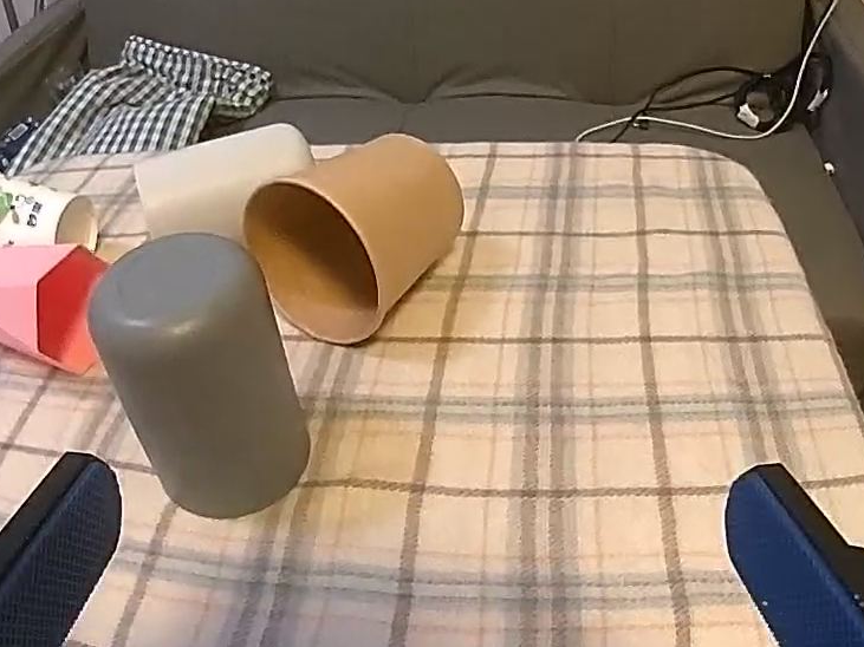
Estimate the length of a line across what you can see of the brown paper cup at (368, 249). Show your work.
Physical size ≈ 7.4 cm
Edges: (326, 160), (394, 302)
Size in the image = sqrt((394 - 326)^2 + (302 - 160)^2) = 157 px
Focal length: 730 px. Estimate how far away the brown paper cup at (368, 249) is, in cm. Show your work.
Distance from the camera = focal length * physical size / size in the image = 730 * 7.4 / 157 = 34.4 cm
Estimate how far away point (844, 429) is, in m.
0.285
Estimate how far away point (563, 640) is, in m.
0.226
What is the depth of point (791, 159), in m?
0.856
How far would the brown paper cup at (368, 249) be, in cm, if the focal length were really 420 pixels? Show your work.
Distance from the camera = focal length * physical size / size in the image = 420 * 7.4 / 157 = 19.8 cm
